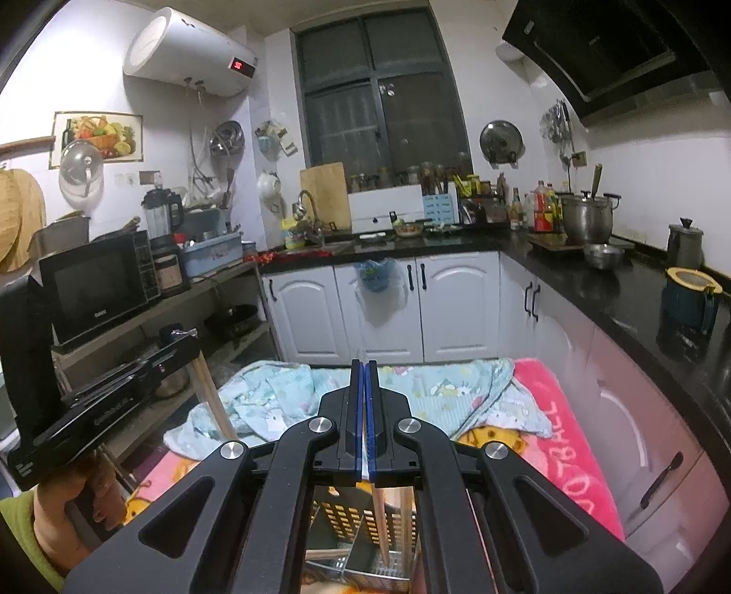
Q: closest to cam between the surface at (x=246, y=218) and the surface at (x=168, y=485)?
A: The surface at (x=168, y=485).
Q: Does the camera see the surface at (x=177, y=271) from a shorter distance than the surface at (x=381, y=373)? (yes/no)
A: No.
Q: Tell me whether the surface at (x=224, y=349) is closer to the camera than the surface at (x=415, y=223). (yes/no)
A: Yes.
